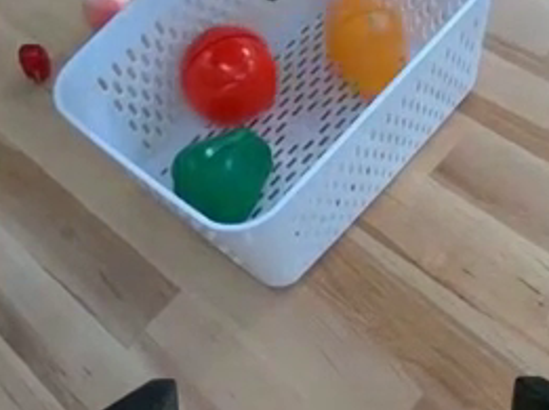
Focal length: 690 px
Does moving the red tomato-like ball located at (x=230, y=76) a short way to the right in the image take it farther from the red cherry located at (x=34, y=59)?
=> Yes.
If the arm picks up the red cherry located at (x=34, y=59) and sets it down on the red tomato-like ball located at (x=230, y=76), is its sideways motion in the image rightward?
=> Yes.
